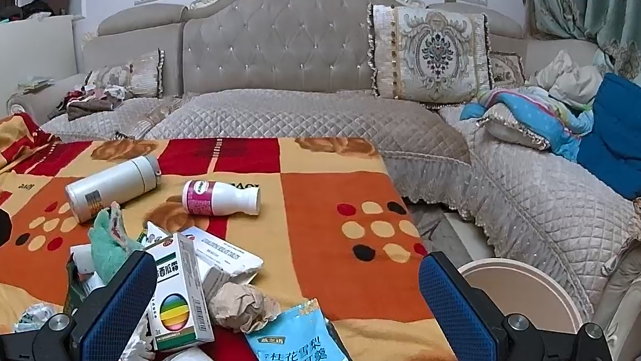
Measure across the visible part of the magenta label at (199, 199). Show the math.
Real size ≈ 4.9 cm
Edge pixels: (198, 214), (201, 180)
Size in the image = √((201 - 198)² + (214 - 180)²) = 34 px
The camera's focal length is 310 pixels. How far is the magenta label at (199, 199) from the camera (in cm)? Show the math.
Distance from the camera = focal length · real size / size in the image = 310 · 4.9 / 34 = 44.7 cm
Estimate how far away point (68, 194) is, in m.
0.400
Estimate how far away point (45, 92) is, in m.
1.477
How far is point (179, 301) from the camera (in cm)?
24.1
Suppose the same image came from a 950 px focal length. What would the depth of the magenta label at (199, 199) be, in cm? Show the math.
Distance from the camera = focal length · real size / size in the image = 950 · 4.9 / 34 = 136.9 cm
